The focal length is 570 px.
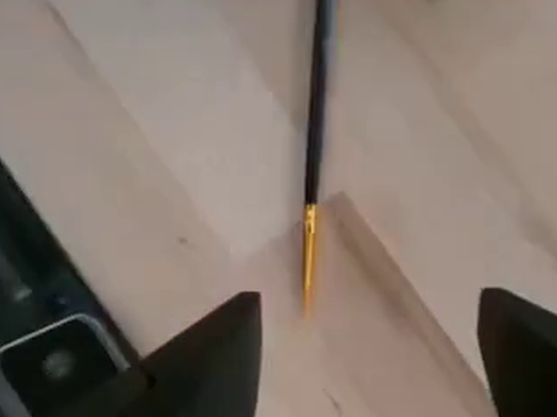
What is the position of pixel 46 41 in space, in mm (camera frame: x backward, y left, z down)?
(-200, 78, -57)

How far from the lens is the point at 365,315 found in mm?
176

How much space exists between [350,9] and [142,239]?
100 mm

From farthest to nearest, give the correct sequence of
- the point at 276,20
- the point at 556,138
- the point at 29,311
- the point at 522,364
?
the point at 29,311 → the point at 276,20 → the point at 556,138 → the point at 522,364

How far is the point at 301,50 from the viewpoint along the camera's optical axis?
0.175m

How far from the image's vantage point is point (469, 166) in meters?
0.163

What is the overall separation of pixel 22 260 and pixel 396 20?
0.493ft

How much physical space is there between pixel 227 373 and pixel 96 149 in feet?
0.452

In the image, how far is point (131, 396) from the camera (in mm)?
66

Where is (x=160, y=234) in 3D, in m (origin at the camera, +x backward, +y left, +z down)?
(-0.194, 0.039, 0.009)

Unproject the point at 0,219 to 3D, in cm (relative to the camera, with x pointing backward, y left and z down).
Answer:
(-20.9, 9.7, 0.4)

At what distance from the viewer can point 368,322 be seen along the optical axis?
0.175 meters

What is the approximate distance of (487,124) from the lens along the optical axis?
0.527 ft

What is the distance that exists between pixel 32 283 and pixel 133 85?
7.8cm

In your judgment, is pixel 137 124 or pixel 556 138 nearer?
pixel 556 138

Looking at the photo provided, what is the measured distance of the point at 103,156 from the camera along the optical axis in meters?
0.198

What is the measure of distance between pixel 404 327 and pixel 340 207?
42 mm

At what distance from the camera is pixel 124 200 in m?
0.197

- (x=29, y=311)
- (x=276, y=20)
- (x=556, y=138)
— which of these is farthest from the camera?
(x=29, y=311)

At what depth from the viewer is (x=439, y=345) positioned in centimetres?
17.0

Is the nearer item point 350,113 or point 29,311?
point 350,113

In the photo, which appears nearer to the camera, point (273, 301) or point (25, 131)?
point (273, 301)

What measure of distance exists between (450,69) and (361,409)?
0.107 m
